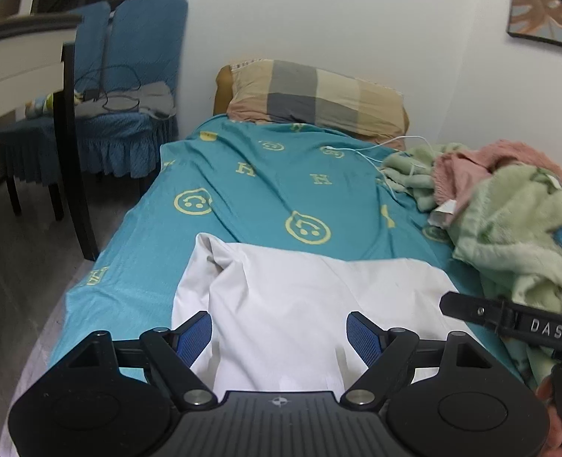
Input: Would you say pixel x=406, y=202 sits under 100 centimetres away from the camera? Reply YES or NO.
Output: YES
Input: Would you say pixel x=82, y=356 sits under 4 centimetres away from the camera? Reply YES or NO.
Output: NO
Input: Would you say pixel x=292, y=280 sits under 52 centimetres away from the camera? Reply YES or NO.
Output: YES
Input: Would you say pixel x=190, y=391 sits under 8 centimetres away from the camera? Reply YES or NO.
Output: YES
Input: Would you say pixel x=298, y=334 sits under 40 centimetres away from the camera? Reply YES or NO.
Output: YES
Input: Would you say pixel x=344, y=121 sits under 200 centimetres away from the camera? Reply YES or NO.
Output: YES
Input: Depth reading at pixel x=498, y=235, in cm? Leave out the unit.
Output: 35.8
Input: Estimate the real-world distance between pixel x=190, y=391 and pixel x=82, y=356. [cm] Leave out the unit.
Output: 4.5
